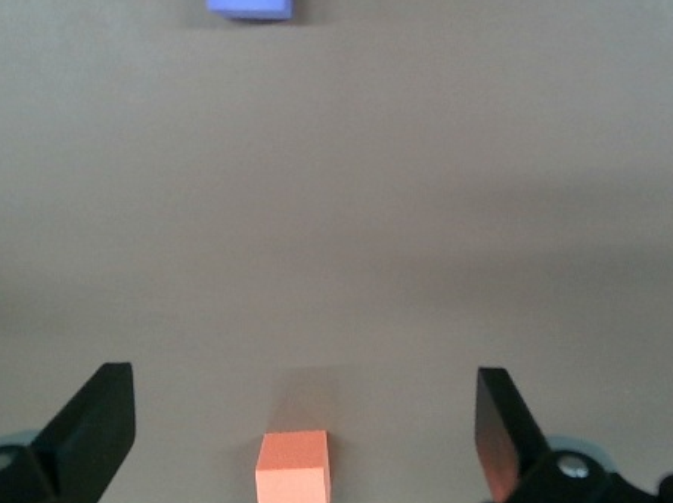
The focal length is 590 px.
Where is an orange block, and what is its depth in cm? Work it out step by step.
Pixel: (292, 473)
Endpoints: (256, 478), (328, 478)
Size in the image = 328 - 256 = 72 px
Physical size: about 6.4 cm
Distance = focal length * physical size / size in the image = 590 * 6.4 / 72 = 52.4 cm
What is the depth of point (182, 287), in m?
0.54
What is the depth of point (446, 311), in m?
0.55
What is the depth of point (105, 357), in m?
0.55
